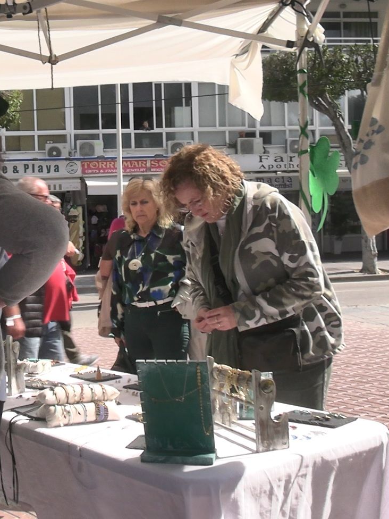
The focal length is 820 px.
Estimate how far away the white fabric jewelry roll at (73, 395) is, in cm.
306.6
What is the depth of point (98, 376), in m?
3.82
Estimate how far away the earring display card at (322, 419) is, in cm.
284.4
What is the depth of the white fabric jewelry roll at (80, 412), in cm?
298.6
